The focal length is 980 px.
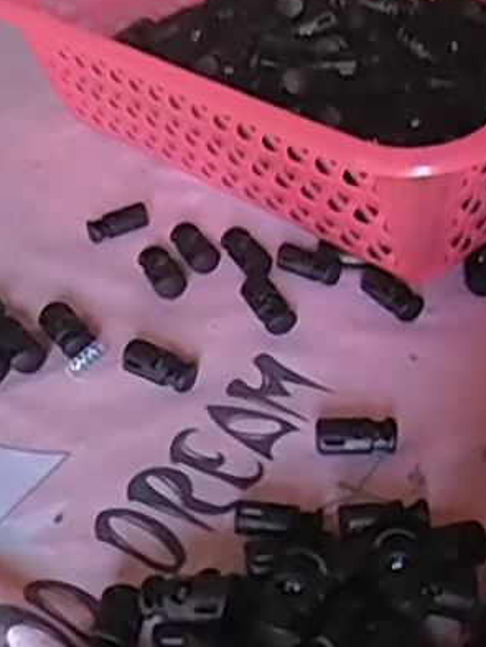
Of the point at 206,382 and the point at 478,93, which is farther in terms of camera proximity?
the point at 478,93

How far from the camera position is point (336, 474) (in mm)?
324

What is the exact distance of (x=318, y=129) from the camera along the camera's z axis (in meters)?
0.35

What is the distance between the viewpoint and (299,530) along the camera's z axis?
29.6cm

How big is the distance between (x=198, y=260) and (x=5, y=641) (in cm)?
19.0

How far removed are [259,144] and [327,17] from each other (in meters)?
0.09

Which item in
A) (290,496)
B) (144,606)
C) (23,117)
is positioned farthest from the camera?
(23,117)

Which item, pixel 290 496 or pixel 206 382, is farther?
pixel 206 382

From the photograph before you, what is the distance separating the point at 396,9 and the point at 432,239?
0.14 m

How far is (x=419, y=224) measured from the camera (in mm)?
359

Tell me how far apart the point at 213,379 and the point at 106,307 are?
65 millimetres

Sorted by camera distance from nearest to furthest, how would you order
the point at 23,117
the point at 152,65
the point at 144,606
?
1. the point at 144,606
2. the point at 152,65
3. the point at 23,117

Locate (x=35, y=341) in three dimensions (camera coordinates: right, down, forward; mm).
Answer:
(-79, 7, 376)

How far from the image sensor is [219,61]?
427 mm

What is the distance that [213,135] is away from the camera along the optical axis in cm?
41.7

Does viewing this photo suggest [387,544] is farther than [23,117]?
No

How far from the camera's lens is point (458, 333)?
37.8 cm

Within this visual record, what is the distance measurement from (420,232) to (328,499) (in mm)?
108

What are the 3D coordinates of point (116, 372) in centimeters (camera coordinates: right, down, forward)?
(-4.7, 1.8, 36.6)

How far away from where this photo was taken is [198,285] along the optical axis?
0.41 metres

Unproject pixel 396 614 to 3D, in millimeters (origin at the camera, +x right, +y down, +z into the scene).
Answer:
(41, 78, 260)

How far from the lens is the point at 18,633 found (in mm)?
274

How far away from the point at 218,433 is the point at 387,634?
108 mm
